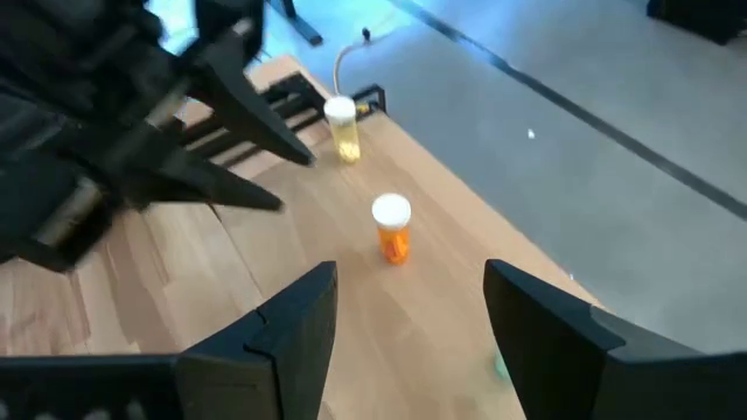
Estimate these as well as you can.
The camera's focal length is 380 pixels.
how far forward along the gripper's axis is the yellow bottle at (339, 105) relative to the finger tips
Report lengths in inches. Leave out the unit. 9.7
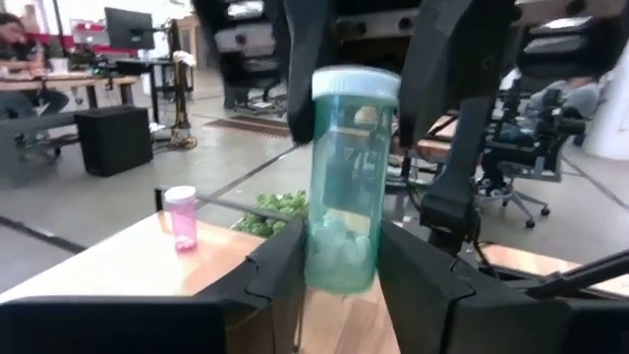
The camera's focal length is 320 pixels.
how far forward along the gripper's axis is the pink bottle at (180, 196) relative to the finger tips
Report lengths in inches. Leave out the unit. 7.4
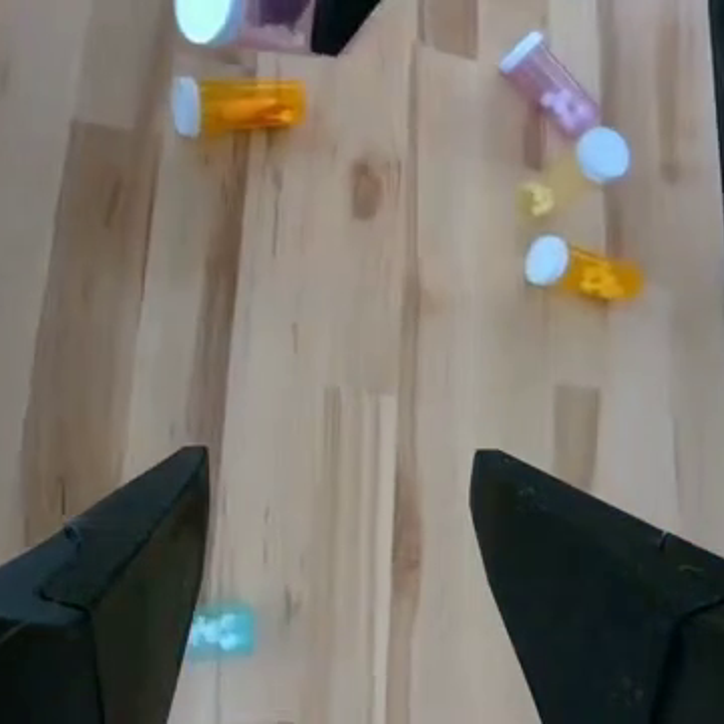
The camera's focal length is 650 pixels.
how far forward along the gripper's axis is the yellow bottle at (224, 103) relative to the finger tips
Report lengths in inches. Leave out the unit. 9.7
